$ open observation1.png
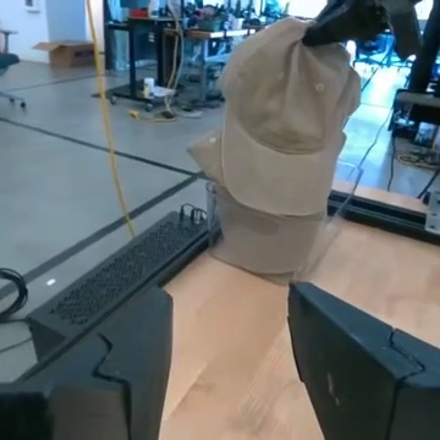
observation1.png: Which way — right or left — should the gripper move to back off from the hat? left
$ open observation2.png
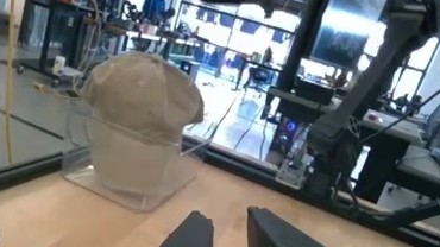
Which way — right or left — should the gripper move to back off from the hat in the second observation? right
